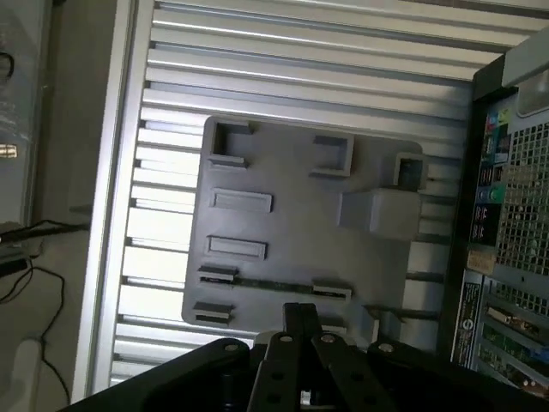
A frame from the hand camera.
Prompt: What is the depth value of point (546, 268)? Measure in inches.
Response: 9.0 inches

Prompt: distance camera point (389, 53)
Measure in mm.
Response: 339 millimeters

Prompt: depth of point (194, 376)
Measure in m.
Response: 0.088 meters

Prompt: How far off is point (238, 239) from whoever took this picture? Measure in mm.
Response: 325 millimeters

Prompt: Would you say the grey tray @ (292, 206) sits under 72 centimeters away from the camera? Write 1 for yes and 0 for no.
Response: 1

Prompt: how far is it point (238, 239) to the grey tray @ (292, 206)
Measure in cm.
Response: 6.2 centimeters

